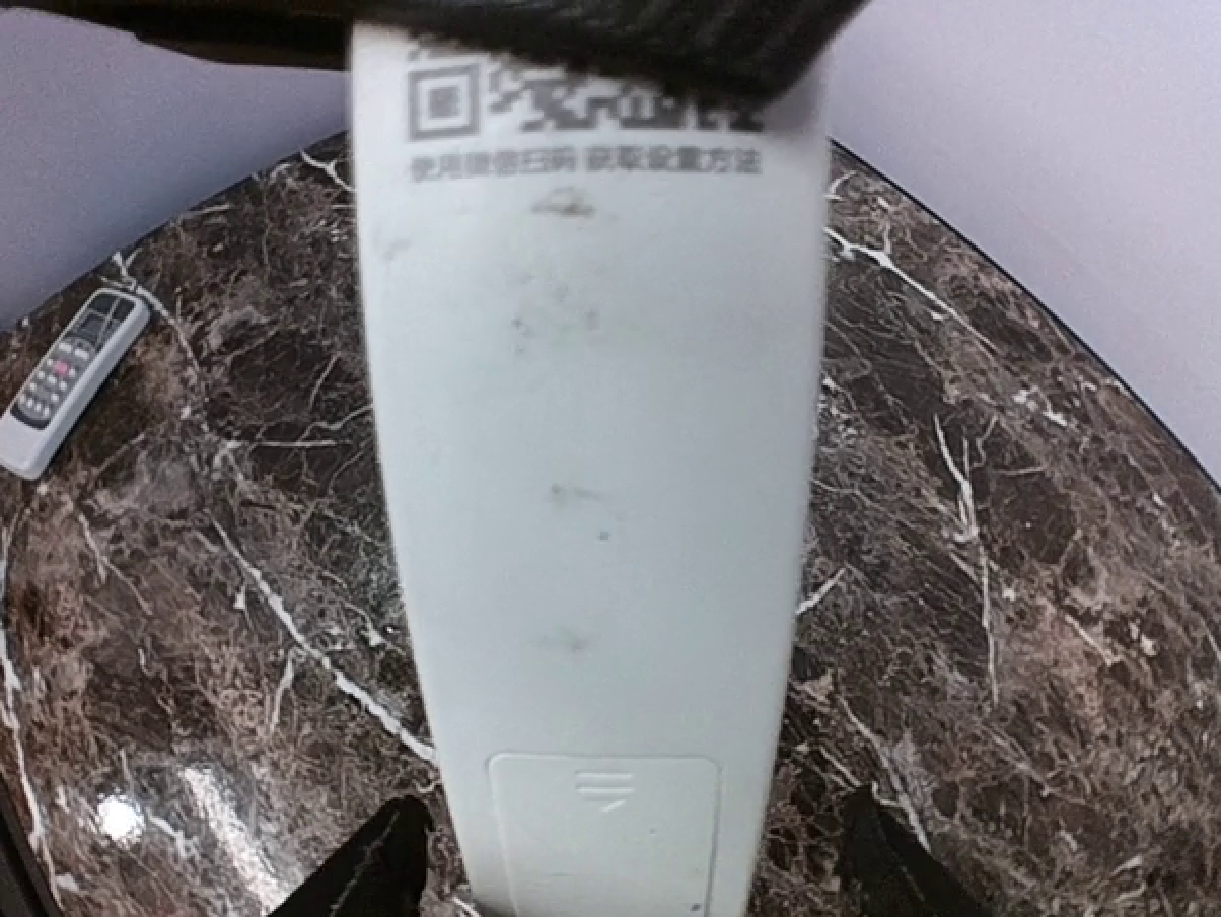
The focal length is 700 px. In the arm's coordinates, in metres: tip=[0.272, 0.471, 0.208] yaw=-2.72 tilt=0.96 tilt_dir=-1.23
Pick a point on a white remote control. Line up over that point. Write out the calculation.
White remote control: pixel (55, 394)
Spot straight below the gripper: (632, 841)
Error right in the image ≈ -0.324 m
Error up in the image ≈ 0.200 m
Image right, in the arm's axes = (cos(yaw), sin(yaw)) = (cos(-2.72), sin(-2.72)) = (-0.912, -0.409)
Image up, in the arm's axes = (-sin(yaw), cos(yaw)) = (0.409, -0.912)
Move = error right * image right + error up * image up = -0.324 * (-0.912, -0.409) + 0.200 * (0.409, -0.912) = (0.377, -0.050) m
Target = tip + move = (0.272, 0.471) + (0.377, -0.050) = (0.649, 0.421) m
Length of the move = sqrt(0.377^2 + (-0.050)^2) = 0.380 m
Lined up to begin with (within 0.02 m)? 0.380 >= 0.02, so no
